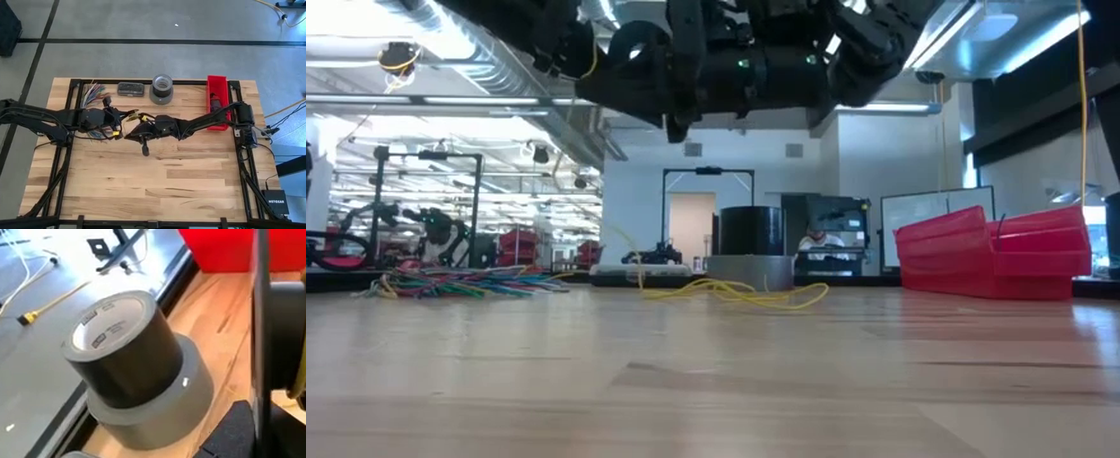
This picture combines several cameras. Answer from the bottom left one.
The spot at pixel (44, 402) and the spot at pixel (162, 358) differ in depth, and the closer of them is the spot at pixel (162, 358).
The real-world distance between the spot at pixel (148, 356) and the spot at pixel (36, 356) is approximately 2.16 m.
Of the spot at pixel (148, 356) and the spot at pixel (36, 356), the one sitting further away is the spot at pixel (36, 356).
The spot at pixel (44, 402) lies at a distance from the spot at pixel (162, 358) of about 1.75 m.
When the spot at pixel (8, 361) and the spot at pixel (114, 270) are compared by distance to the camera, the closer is the spot at pixel (8, 361).
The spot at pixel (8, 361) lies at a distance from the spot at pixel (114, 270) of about 1.03 m.
